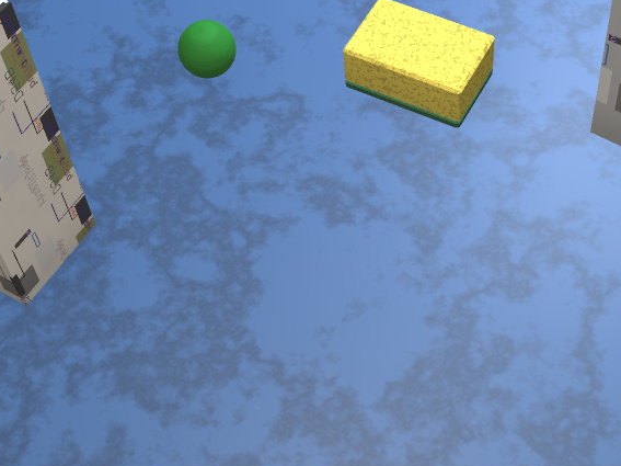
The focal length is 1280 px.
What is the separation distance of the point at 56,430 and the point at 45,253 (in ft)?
0.368

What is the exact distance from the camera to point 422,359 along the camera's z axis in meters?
0.758

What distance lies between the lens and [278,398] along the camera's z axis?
750 mm

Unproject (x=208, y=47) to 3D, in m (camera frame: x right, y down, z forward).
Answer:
(-0.068, -0.125, 0.865)

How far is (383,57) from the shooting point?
33.26 inches

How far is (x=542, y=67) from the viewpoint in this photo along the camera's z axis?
87.9cm

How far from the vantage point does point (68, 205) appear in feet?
2.606

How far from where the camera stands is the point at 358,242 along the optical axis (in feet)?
2.652

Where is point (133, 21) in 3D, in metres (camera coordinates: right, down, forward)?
(-0.128, -0.153, 0.932)

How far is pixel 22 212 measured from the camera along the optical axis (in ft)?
2.474

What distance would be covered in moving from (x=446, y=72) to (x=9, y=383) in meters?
0.337

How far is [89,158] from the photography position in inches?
34.00

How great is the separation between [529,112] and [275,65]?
0.594 ft

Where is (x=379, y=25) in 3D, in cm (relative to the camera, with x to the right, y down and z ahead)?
(4.7, -14.0, 86.1)

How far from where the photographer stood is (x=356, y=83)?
2.862 ft
